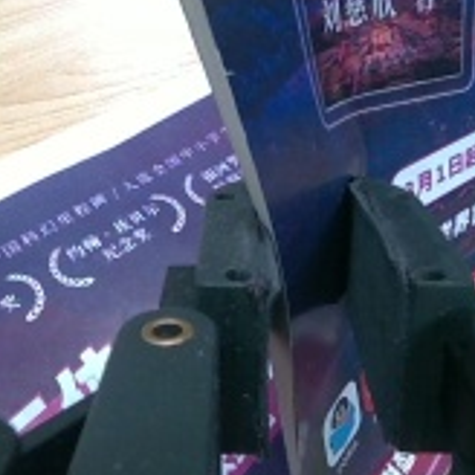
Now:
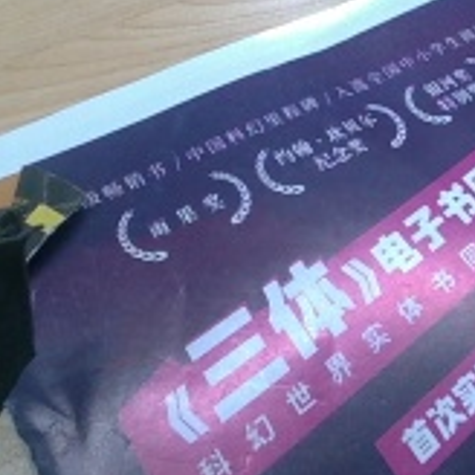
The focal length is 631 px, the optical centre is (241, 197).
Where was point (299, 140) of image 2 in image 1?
[89, 235]
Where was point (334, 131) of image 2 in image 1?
[121, 224]
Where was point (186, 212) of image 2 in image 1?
out of view
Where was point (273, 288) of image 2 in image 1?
[66, 375]
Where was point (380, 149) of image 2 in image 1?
[163, 235]
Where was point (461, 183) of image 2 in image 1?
hidden
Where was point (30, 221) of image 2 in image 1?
out of view
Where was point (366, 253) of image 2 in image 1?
hidden
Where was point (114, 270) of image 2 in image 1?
out of view
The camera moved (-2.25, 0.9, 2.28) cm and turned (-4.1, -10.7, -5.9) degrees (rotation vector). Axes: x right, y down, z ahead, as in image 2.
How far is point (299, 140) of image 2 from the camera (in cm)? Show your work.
Same point in image 1: (89, 235)
Lens distortion: small
Corrected for the turn = (89, 235) rotated by (4.1, 10.7, 5.9) degrees = (209, 180)
Shift in x = 209 - 299 = -90 px
Pixels from centre = 209 - 241 = -32 px
Depth = (focal length · move right - pixels from centre · move ahead) / shift = (631 · (-2.25) - (-32) · 2.28) / (-90) = (-1419.75 - (-72.96)) / (-90) = -1346.79 / (-90) = 15.0 cm
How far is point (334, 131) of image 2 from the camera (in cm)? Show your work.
Same point in image 1: (121, 224)
Lens distortion: small
Corrected for the turn = (121, 224) rotated by (4.1, 10.7, 5.9) degrees = (240, 172)
Shift in x = 240 - 334 = -94 px
Pixels from centre = 240 - 241 = -1 px
Depth = (focal length · move right - pixels from centre · move ahead) / shift = (631 · (-2.25) - (-1) · 2.28) / (-94) = (-1419.75 - (-2.28)) / (-94) = -1417.47 / (-94) = 15.1 cm
